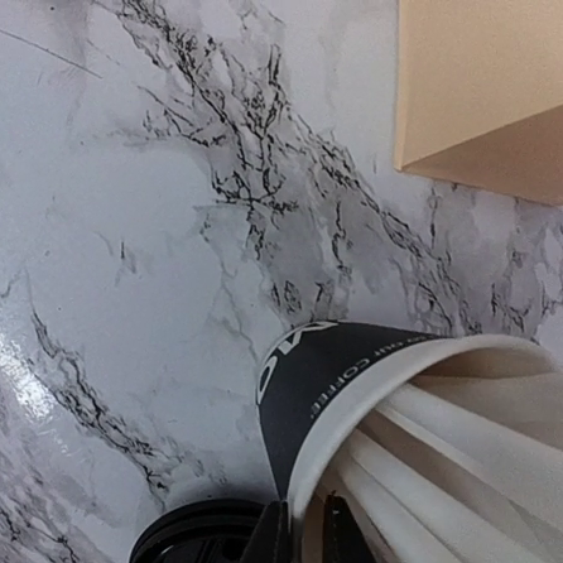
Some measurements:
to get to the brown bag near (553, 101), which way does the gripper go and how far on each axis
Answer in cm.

Right by 6.5 centimetres, up by 9.4 centimetres, forward by 4.4 centimetres.

